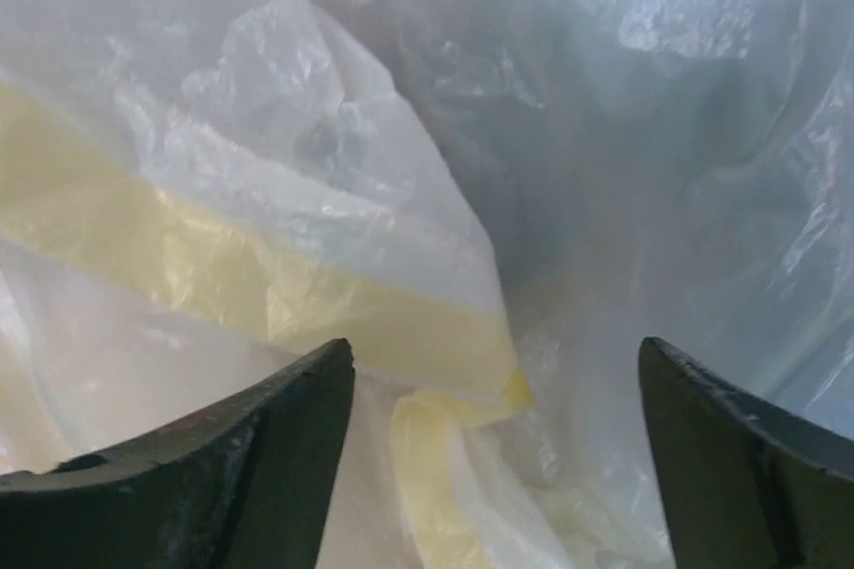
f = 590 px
- how much do we shift the wrist sideways to center the fingers on the bag located at <276, 214>
Answer in a sentence.
- The side offset from the fingertips to the bag located at <276, 214> works out to 5.1 cm to the left.
- How far away does the bag located at <276, 214> sit from the point where this was shot? Answer in a sentence.
- The bag located at <276, 214> lies at roughly 13.6 cm from the camera.
